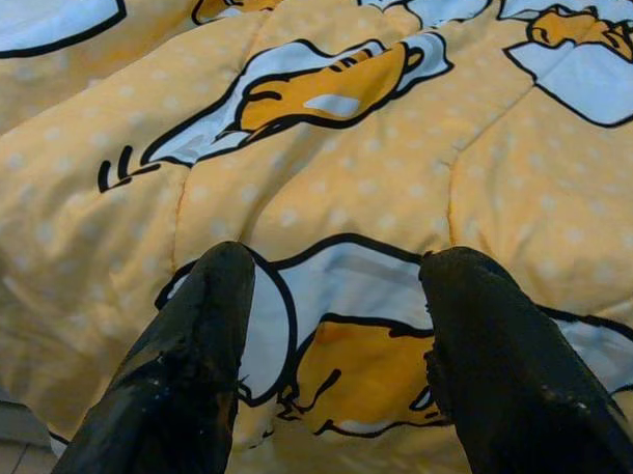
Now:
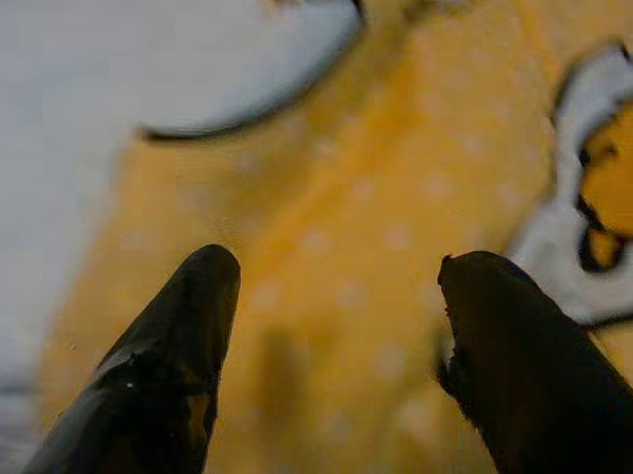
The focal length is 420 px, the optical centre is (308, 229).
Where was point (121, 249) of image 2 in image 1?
out of view
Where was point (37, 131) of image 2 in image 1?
out of view
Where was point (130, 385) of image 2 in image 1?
on the gripper
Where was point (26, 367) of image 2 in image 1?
out of view
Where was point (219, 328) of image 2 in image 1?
on the gripper
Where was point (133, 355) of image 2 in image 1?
on the gripper
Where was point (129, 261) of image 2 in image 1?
out of view
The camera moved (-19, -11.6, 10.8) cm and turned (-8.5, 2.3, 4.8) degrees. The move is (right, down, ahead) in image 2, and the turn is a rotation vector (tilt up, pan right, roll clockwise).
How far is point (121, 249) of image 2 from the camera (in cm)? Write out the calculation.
Same point in image 1: out of view, so can't triangulate
Estimated depth ≈ 14.7 cm
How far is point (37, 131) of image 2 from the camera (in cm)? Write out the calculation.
Same point in image 1: out of view, so can't triangulate
Estimated depth ≈ 22.9 cm
